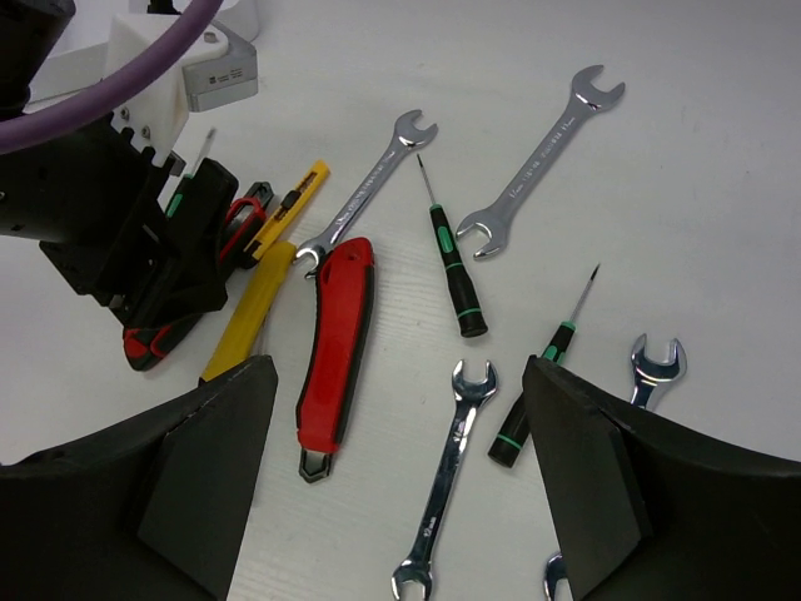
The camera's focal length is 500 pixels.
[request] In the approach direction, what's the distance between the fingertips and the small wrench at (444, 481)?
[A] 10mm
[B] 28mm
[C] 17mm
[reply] [B]
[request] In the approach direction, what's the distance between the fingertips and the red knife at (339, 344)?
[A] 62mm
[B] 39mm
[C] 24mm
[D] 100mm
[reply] [D]
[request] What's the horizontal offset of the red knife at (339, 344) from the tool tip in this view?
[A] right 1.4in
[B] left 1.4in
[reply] [B]
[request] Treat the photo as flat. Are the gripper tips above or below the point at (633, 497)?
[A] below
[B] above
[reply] [B]
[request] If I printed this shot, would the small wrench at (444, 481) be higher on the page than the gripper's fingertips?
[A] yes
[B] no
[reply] [B]
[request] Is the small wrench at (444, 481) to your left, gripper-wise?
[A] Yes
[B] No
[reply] [B]
